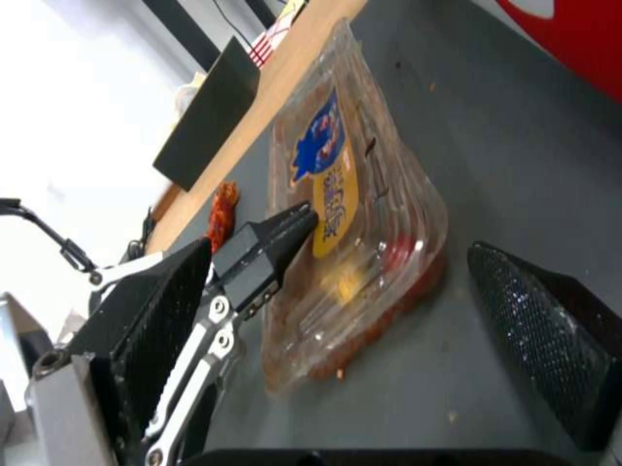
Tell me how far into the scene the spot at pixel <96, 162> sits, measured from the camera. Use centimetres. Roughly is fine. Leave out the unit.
76
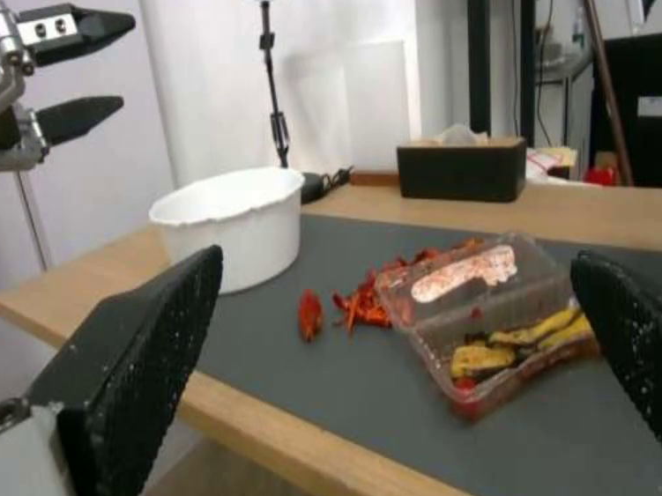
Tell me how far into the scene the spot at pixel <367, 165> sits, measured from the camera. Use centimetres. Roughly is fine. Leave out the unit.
101
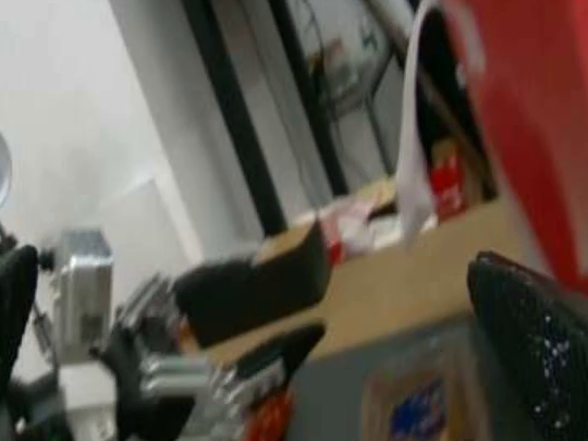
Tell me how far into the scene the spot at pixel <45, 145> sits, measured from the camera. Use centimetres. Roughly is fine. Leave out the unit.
100
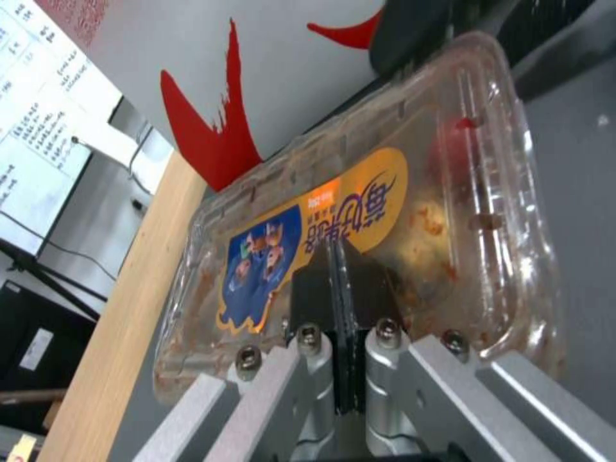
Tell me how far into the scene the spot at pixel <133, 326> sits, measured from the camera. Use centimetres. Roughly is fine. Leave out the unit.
35
